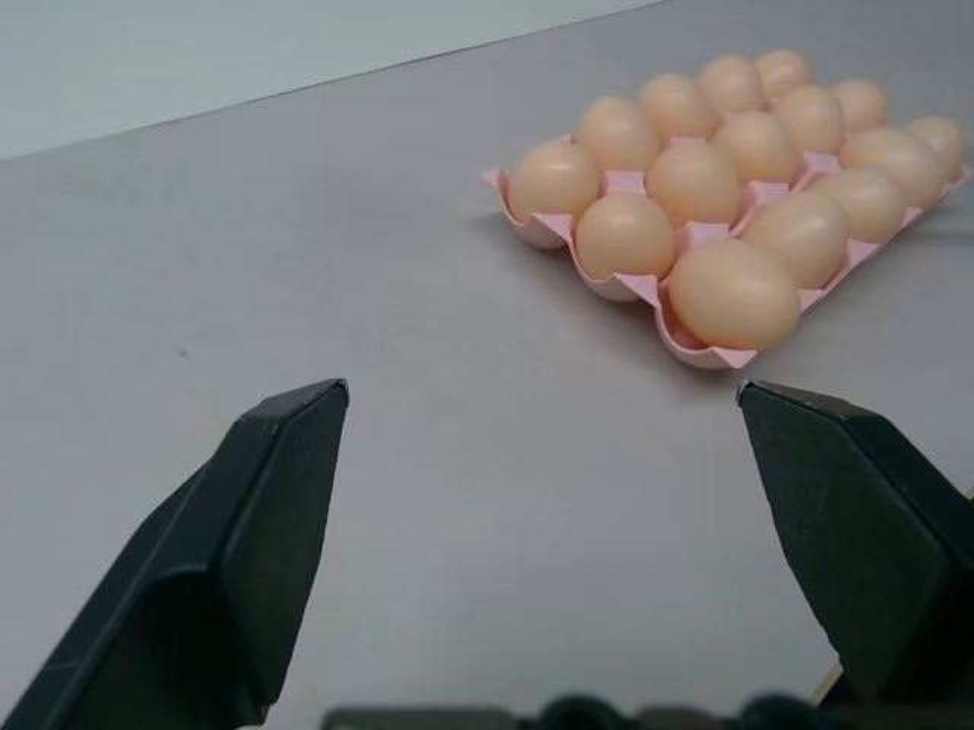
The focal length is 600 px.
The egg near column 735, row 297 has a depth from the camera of 20.7 centimeters.
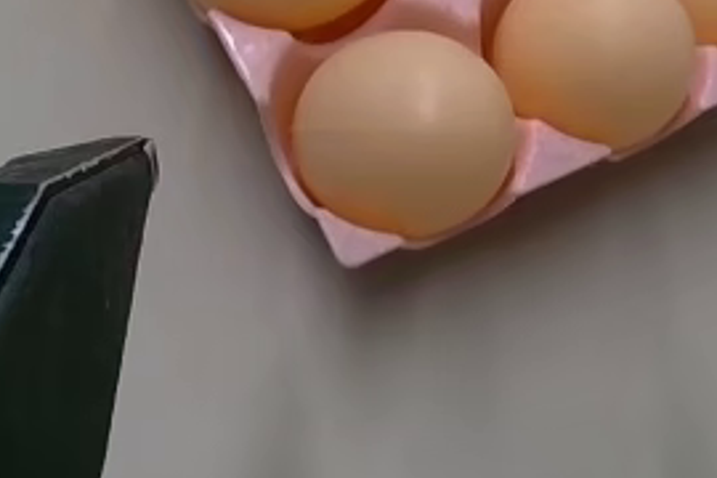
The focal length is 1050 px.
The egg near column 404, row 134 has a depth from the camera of 18.2 centimeters.
